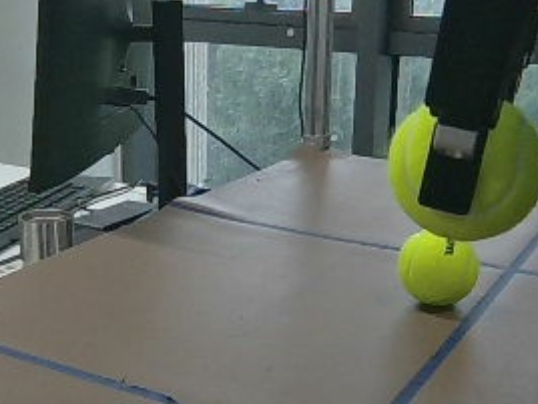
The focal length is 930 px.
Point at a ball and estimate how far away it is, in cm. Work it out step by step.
Position in the image: (438, 268)
Endpoints: (398, 268), (478, 268)
Span in the image = 478 - 398 = 80 px
Real span ≈ 6.6 cm
Depth = focal length × real span / span in the image = 930 × 6.6 / 80 = 76.7 cm
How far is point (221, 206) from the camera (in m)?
1.111
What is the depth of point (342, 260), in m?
0.925
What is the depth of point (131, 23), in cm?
128.4
